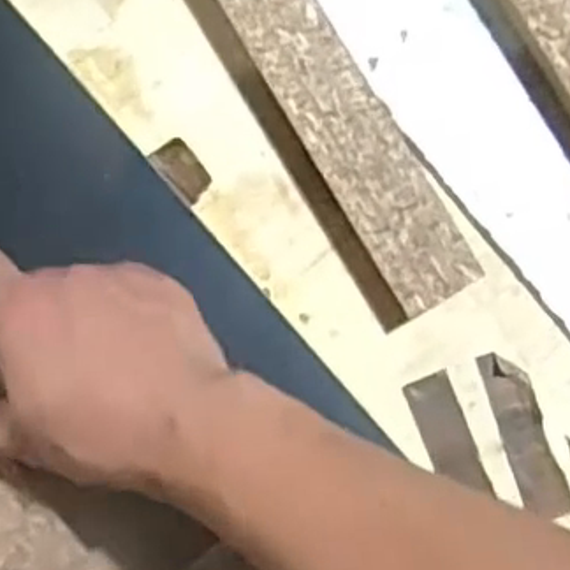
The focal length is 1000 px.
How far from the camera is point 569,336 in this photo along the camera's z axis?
1.414 feet

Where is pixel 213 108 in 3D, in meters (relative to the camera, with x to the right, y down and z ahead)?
(-0.032, -0.079, 0.443)

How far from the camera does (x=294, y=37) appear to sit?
0.420 metres

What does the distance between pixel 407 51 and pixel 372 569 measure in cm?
24.3

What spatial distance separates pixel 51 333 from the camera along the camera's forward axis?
13.92 inches

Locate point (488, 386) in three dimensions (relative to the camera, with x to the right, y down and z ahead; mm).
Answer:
(89, 44, 432)

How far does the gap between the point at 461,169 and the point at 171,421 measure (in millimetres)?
187

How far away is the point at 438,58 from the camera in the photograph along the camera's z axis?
0.438 m

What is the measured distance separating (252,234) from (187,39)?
0.093 meters

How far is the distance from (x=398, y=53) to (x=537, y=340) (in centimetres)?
14.1

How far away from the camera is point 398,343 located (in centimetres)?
43.5

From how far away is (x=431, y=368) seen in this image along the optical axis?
43.5cm

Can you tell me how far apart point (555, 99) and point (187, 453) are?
22.5cm

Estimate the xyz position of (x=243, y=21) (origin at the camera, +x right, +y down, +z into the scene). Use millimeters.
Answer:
(-17, -113, 423)

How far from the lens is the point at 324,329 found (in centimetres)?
43.7

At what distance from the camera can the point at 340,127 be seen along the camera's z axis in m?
0.418

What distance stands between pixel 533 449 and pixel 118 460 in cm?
19.2

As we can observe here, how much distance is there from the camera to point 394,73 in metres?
0.440
